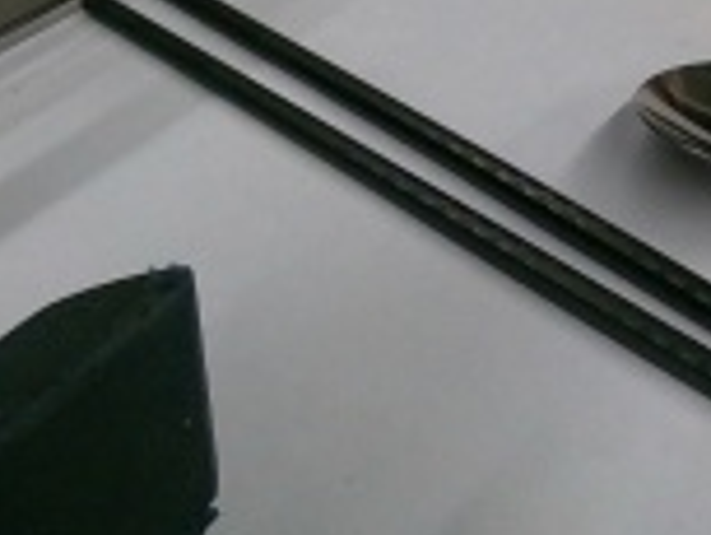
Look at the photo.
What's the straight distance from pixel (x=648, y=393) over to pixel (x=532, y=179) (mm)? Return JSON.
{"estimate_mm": 42}
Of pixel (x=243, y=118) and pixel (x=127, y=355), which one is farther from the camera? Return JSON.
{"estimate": "pixel (x=243, y=118)"}
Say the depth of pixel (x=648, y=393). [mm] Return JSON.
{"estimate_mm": 143}
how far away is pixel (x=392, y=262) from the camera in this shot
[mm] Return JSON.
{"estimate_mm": 159}
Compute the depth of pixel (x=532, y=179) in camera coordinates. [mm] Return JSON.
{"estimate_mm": 164}
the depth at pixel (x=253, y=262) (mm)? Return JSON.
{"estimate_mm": 161}
